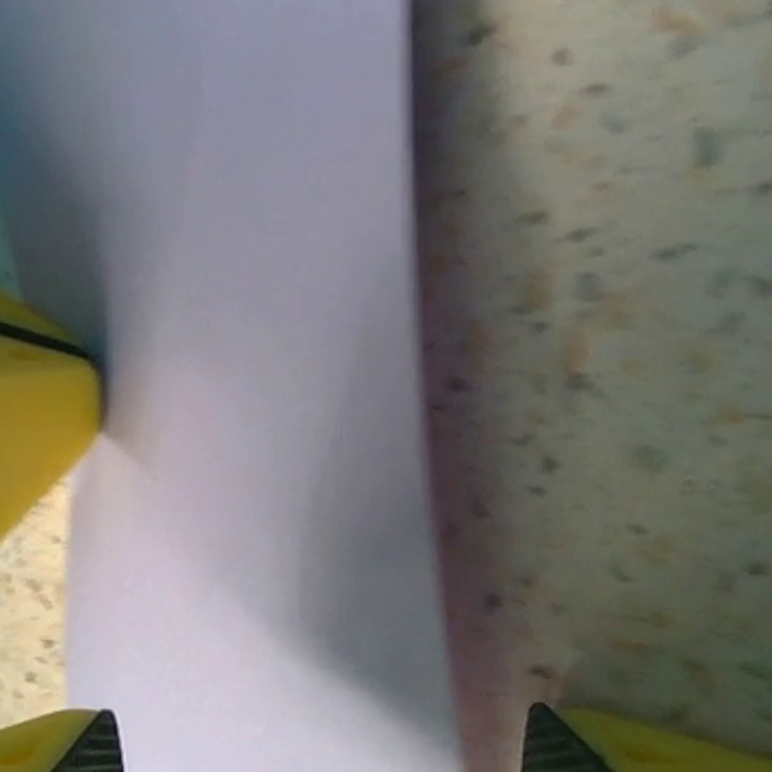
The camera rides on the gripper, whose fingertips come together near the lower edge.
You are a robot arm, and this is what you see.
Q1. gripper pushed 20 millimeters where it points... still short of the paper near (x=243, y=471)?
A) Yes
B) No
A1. A

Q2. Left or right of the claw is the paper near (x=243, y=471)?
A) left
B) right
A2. A

